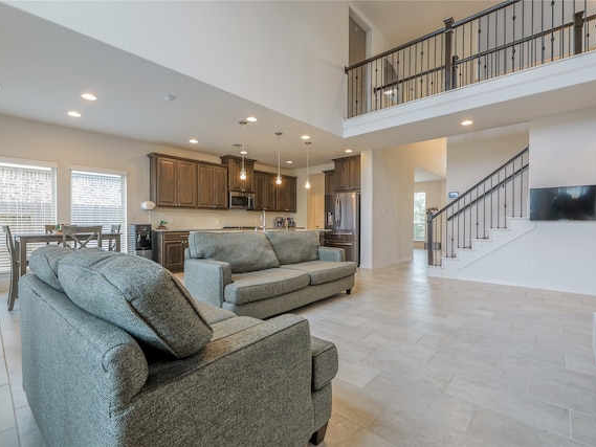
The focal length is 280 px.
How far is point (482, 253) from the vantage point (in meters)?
5.05

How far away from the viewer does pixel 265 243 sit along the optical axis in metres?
3.92

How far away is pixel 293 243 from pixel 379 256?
328 centimetres

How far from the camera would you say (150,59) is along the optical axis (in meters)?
3.06

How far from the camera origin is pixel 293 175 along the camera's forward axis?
9088 millimetres

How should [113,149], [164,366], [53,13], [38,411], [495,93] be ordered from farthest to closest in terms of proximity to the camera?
[113,149]
[495,93]
[53,13]
[38,411]
[164,366]

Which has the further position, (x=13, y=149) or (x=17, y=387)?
(x=13, y=149)

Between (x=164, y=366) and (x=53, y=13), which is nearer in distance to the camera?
(x=164, y=366)

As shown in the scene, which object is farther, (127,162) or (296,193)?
(296,193)

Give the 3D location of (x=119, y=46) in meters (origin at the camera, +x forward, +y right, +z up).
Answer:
(2.86, -1.77, 1.77)

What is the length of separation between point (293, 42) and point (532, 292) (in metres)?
5.58

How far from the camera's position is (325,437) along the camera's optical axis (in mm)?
1448

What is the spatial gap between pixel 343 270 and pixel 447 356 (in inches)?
73.8

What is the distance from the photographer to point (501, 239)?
15.9 ft

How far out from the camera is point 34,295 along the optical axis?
139 centimetres

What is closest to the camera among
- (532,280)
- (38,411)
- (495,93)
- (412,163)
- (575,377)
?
(38,411)

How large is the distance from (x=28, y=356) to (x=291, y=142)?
17.4 feet

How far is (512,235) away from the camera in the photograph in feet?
15.6

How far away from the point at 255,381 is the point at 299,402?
0.99 ft

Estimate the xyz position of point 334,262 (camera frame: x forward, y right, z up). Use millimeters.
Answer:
(4288, 572, -598)

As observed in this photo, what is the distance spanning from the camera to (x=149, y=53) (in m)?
3.05

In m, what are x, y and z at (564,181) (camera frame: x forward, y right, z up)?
(4.29, 4.21, 0.66)

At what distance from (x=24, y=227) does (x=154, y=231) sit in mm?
1958
